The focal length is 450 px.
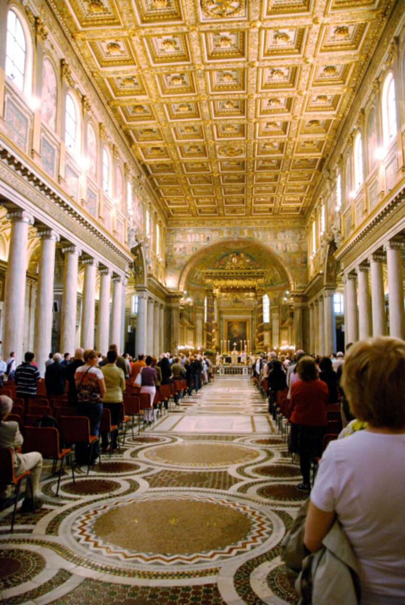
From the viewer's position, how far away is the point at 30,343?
24.2 metres

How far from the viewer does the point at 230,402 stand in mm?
17062

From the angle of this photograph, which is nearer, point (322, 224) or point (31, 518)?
point (31, 518)

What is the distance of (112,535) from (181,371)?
43.1 feet

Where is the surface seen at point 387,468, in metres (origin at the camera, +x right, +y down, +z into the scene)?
(0.65, 0.58, 1.59)

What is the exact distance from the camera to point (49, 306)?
14.5 metres

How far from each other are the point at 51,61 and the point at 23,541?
14.8m

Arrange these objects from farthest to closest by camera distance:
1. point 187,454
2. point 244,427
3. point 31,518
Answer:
point 244,427, point 187,454, point 31,518

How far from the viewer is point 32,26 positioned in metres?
13.2

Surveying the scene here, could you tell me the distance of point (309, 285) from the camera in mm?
30391

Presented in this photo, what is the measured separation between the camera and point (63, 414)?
7.36m

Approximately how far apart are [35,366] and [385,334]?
37.8ft

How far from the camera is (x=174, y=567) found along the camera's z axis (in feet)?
12.2

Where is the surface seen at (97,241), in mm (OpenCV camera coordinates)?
(-4409, -2537, 19062)

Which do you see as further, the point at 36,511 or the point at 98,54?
the point at 98,54

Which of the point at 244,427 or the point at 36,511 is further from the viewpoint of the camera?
the point at 244,427

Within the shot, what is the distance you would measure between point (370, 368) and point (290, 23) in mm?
16358

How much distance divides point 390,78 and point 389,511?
16.6 meters

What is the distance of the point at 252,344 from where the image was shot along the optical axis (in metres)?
45.2

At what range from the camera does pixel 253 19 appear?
1470 cm

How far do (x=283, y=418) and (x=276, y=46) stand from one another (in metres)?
12.9

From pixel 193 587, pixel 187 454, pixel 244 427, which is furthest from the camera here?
pixel 244 427

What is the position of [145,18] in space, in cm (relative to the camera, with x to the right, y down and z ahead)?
(-188, -932, 1492)
